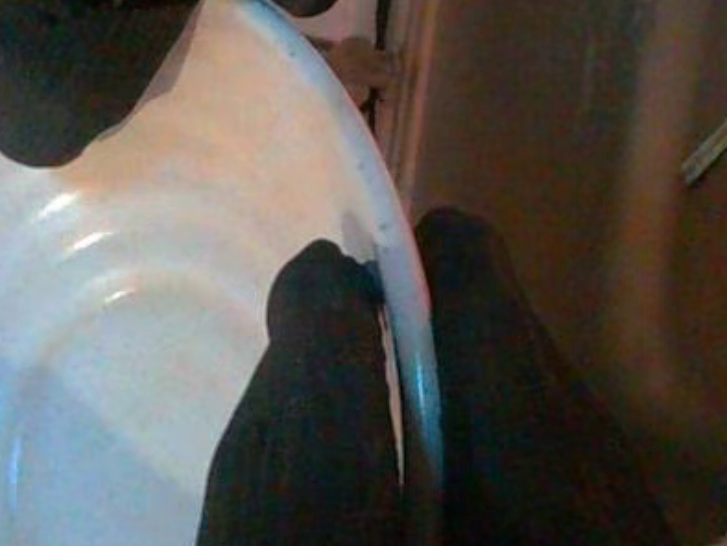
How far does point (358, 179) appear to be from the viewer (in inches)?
3.37

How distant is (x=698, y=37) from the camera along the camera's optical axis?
0.486 metres

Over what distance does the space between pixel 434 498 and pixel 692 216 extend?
450 millimetres

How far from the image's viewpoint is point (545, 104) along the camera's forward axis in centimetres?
50.3

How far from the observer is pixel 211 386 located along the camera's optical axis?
14.5 cm

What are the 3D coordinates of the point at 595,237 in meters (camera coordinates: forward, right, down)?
(0.503, 0.153, -0.023)

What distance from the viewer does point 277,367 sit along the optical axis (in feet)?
0.238

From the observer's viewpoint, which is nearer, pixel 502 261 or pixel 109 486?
pixel 502 261

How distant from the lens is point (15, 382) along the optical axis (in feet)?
0.554

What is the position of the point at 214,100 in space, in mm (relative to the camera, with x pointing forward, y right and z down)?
(128, -26, -30)

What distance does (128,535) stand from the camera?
14.9 cm

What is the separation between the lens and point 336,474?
0.062 meters

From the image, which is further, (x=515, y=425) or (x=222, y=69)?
(x=222, y=69)

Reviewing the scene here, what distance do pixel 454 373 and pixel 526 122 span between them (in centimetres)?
45.6

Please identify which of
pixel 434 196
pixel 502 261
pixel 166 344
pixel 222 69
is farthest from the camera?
pixel 434 196

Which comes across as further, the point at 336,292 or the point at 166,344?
the point at 166,344

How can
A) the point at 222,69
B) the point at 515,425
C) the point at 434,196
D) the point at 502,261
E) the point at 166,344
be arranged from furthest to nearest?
the point at 434,196 → the point at 166,344 → the point at 222,69 → the point at 502,261 → the point at 515,425

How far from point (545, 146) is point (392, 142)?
103 mm

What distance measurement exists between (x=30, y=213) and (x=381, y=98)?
0.408 meters

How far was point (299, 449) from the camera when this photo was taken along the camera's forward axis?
0.209ft

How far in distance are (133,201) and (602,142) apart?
0.417 meters

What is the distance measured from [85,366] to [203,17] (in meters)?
0.086

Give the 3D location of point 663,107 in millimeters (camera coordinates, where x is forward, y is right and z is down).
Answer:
(498, 199, -109)
